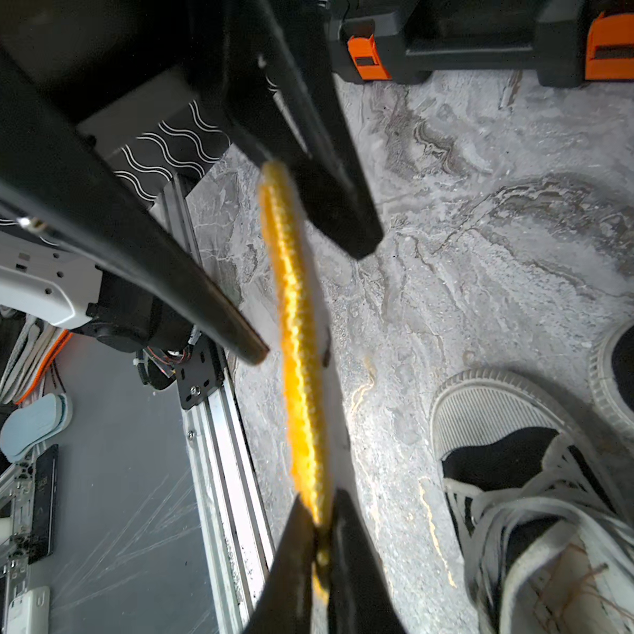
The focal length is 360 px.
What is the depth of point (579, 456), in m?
0.207
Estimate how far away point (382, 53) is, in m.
0.361
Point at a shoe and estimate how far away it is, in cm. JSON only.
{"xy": [570, 529], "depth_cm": 16.3}
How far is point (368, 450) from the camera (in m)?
0.313
